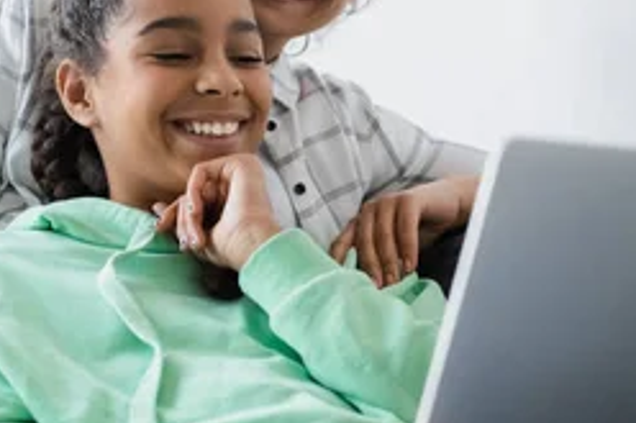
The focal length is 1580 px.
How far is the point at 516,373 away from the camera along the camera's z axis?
0.83 m

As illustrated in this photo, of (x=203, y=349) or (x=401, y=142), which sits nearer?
(x=203, y=349)

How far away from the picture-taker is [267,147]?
5.18 feet

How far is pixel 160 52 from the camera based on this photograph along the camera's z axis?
1.29 m

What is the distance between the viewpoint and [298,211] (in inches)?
61.0

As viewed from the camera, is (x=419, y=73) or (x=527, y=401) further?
(x=419, y=73)

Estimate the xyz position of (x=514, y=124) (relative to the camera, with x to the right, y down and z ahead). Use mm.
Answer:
(243, -108, 1943)

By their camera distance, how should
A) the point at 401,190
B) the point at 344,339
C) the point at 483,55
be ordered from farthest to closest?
the point at 483,55 > the point at 401,190 > the point at 344,339

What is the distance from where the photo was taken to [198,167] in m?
1.21

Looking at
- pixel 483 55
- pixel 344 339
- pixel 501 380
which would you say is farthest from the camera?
pixel 483 55

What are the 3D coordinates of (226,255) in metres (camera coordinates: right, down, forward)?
(-0.07, 0.03, 1.16)

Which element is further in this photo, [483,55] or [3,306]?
[483,55]

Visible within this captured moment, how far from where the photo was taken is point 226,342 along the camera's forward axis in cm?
117

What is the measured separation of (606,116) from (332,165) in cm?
39

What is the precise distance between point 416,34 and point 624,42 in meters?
0.35

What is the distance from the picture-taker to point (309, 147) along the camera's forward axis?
1.61 metres

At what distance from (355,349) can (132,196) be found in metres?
0.32

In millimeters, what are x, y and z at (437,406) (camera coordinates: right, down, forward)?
(62, 101, 817)

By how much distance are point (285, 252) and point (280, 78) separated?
536 millimetres

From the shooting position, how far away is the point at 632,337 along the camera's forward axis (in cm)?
86

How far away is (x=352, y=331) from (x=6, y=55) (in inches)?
23.5

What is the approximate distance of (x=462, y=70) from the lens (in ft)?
6.58

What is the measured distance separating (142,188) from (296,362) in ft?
0.81
